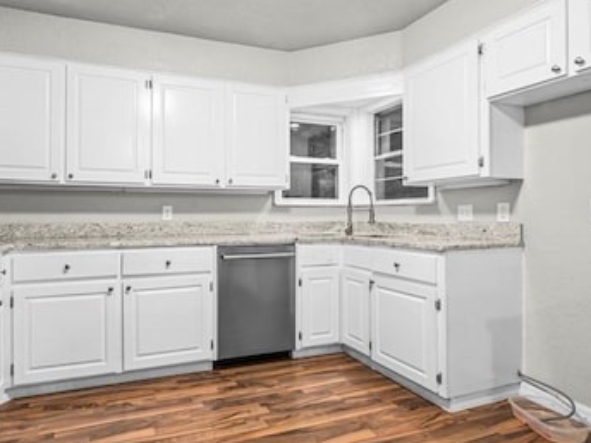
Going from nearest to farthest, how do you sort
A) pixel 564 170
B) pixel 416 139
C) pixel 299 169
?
1. pixel 564 170
2. pixel 416 139
3. pixel 299 169

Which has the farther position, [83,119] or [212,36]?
[212,36]

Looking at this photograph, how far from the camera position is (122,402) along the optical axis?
237 centimetres

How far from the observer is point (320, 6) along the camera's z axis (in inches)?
116

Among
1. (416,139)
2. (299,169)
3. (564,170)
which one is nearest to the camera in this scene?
(564,170)

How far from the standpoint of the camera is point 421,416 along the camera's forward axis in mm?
2400

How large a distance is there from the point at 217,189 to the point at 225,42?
122 centimetres

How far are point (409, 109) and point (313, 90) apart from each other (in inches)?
32.5

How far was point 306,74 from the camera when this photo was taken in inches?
145

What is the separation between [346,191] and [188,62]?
1763 millimetres

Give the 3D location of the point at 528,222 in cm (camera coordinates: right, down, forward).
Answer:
(130, 0, 266)

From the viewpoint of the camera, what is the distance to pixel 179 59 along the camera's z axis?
3.28 metres

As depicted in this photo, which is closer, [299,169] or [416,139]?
[416,139]

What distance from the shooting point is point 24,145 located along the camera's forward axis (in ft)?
8.56

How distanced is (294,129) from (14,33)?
227cm

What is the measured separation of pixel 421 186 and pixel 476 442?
1723 mm

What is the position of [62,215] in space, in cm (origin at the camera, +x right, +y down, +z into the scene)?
(-171, -5, 296)

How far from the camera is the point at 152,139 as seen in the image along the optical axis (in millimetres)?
3002

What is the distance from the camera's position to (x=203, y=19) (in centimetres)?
303

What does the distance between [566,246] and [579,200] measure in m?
0.25

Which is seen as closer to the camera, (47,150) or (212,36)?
(47,150)

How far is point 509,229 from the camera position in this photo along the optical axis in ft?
8.94

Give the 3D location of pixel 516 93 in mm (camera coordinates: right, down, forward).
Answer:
(1147, -685, 2448)
